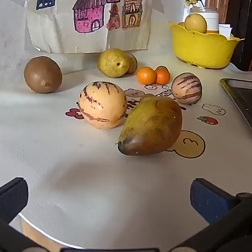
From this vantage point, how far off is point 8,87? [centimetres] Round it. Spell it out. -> Thirty-five centimetres
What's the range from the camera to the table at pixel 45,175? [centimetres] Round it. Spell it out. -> Twenty centimetres
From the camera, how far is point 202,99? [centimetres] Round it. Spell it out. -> Forty-three centimetres
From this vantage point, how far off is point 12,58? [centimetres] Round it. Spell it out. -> Thirty-five centimetres
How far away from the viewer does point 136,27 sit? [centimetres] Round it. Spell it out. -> Fifty-seven centimetres
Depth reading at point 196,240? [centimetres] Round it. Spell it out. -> Seven centimetres
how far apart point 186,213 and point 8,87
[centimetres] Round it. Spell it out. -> Thirty centimetres
